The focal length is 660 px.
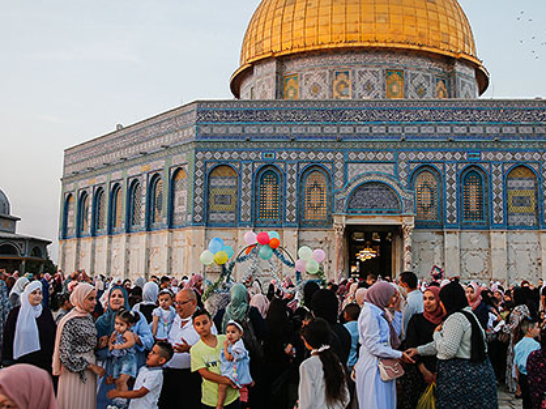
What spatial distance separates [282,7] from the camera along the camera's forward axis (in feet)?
98.9

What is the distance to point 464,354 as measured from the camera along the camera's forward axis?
5759 millimetres

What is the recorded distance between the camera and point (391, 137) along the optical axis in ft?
81.9

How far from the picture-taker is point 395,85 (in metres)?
27.9

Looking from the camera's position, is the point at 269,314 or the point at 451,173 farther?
the point at 451,173

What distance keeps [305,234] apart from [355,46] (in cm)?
886

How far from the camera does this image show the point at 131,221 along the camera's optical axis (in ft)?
95.3

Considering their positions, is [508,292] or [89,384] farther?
[508,292]

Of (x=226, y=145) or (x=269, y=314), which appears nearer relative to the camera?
(x=269, y=314)

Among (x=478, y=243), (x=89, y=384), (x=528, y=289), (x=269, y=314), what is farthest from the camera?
(x=478, y=243)

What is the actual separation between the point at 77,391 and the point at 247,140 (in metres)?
19.9

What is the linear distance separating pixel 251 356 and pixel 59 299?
12.6ft

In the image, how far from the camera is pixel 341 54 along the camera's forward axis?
28386 mm

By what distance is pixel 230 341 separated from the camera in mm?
6112

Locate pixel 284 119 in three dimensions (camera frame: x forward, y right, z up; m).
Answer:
(25.48, 0.43, 3.30)

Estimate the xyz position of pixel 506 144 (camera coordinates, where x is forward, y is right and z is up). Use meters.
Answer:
(24.64, 8.83, 2.28)

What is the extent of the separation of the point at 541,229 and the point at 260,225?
10426mm

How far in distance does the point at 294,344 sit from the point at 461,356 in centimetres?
225

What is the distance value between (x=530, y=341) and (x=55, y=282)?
47.2 feet

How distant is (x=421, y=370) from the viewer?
6173 mm

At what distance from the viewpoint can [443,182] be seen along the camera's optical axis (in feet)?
80.8

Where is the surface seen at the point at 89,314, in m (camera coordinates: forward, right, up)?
(6.16, -1.69, -1.01)

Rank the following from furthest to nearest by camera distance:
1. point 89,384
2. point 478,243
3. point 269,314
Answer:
1. point 478,243
2. point 269,314
3. point 89,384
